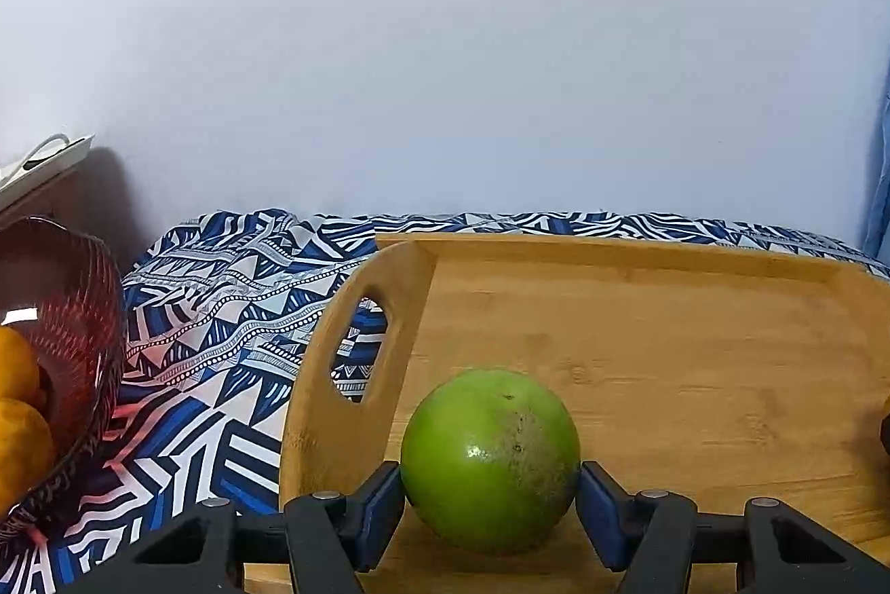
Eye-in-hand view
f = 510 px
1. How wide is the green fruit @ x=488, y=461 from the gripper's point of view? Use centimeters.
That'd be about 5.0 cm.
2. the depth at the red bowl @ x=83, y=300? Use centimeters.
Its depth is about 22.3 cm.
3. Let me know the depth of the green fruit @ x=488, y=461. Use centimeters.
12.6 cm or so.
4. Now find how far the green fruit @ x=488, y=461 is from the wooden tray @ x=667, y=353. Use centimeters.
Just about 16.1 cm.
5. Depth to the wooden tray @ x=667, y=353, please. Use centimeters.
Looks like 25.5 cm.
